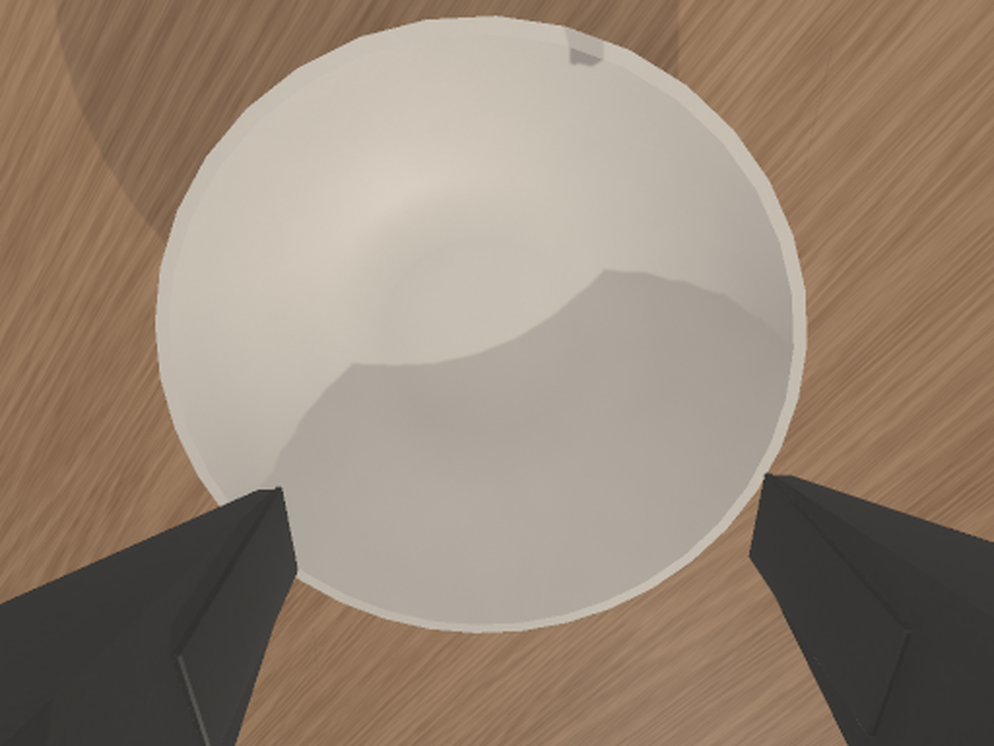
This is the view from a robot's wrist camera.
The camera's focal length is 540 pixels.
Distance from the claw tips to the bowl seen at (x=484, y=321) is estimated at 3 inches.
From the hand's current position, pixel (x=958, y=183) is to the right.
The in-plane displacement between the gripper axis and pixel (x=352, y=212) amounts to 2 inches to the left and 2 inches up.
Pointing the TCP at pixel (x=245, y=201) means moving it in the image up.
The remaining forward travel before the fingers are even with pixel (x=245, y=201) is 2 inches.
In image space, the end effector points at pixel (x=958, y=183) after moving up.
